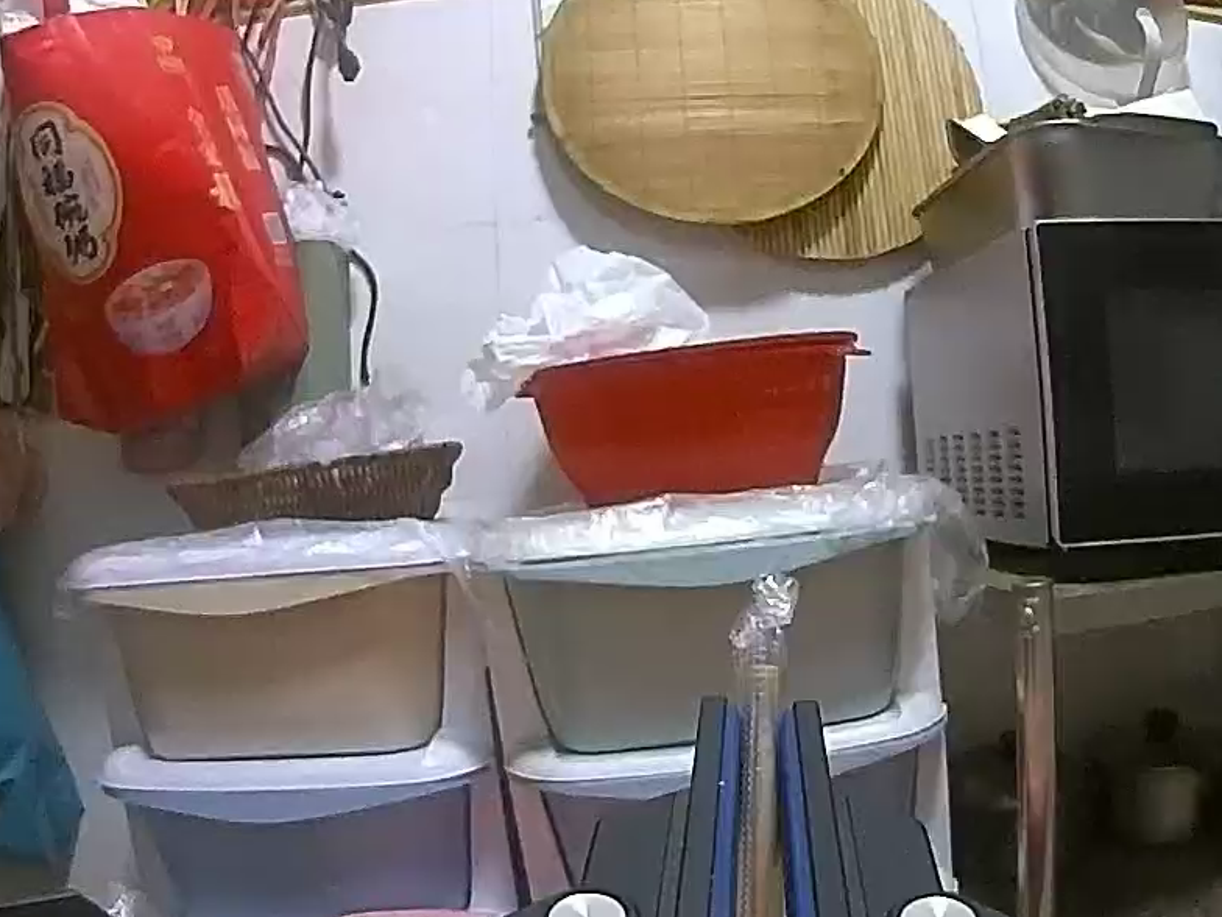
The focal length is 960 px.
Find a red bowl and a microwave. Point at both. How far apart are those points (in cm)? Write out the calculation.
Red bowl: pixel (708, 417), depth ≈ 71.1 cm
Microwave: pixel (1116, 381), depth ≈ 70.0 cm
Gap in the image plane ≈ 31.6 cm
Depth gap = 71.1 - 70.0 = 1.1 cm
Straight-line distance = √(gap in the image plane² + depth gap²) = √(31.6² + 1.1²) = 31.6 cm
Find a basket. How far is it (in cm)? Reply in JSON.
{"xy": [396, 479], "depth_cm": 72.1}
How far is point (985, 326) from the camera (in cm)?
81.3
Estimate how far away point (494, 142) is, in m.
0.982
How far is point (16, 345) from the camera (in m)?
0.860
